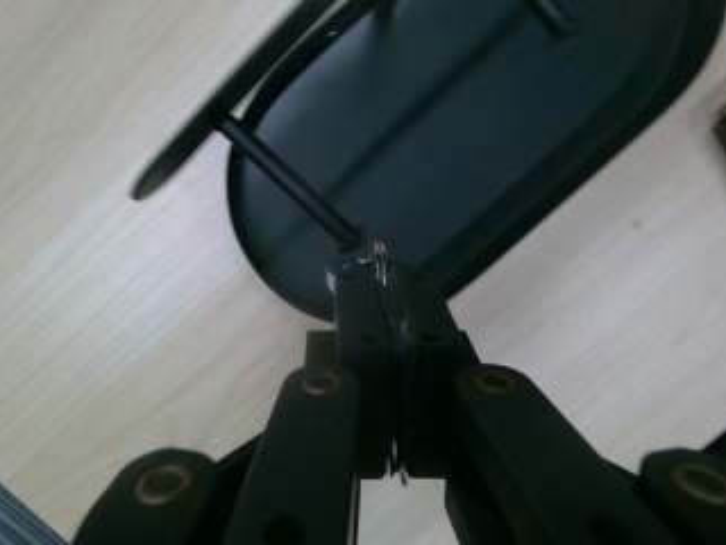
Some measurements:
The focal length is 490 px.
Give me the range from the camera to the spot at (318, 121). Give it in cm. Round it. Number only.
28
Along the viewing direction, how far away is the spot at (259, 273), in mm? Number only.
288
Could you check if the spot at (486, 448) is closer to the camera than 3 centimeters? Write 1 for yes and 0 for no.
0
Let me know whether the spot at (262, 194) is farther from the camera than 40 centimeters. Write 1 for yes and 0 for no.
0
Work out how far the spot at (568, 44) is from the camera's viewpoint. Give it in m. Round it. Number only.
0.28
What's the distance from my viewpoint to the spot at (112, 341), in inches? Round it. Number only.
11
